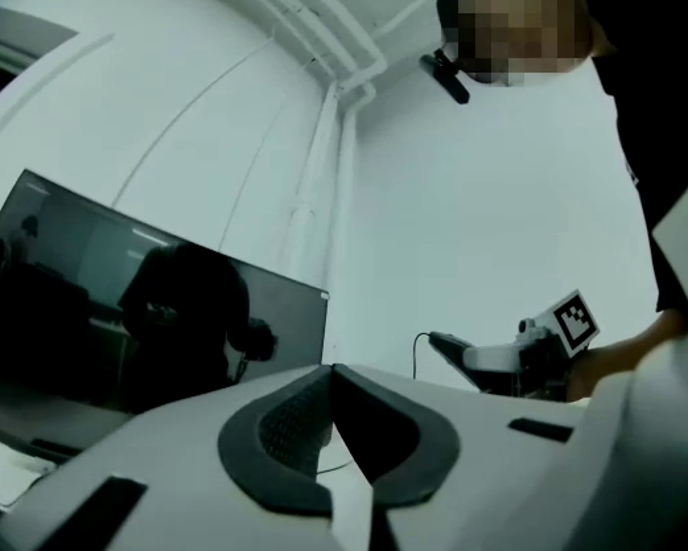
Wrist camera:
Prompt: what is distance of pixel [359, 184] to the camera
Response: Its depth is about 1262 mm.

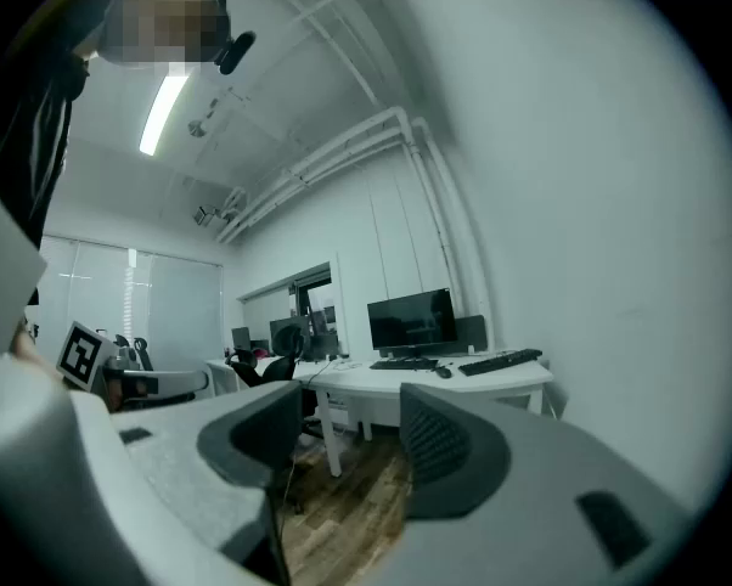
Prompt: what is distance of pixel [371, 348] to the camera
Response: Its depth is about 1632 mm.

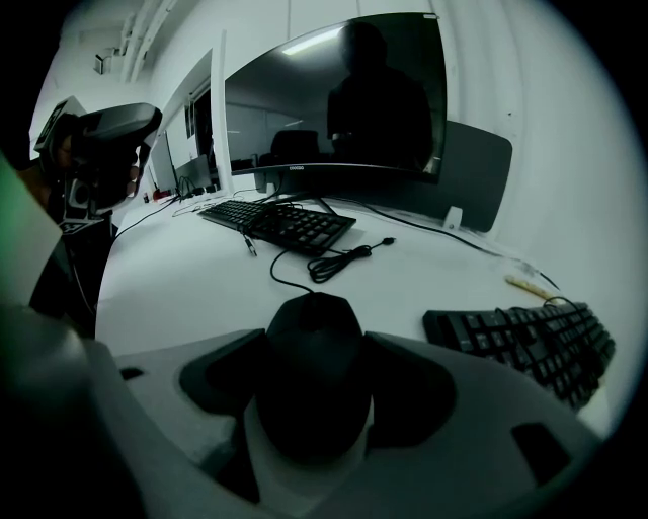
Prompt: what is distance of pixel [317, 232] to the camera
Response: Its depth is about 225 mm.

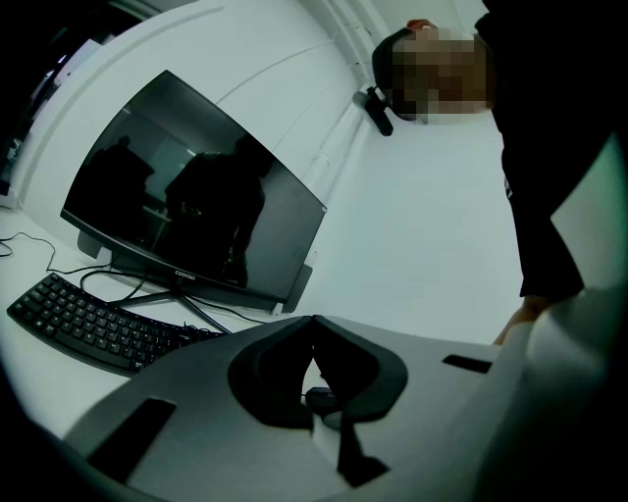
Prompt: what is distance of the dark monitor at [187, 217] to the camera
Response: Its depth is about 246 mm.

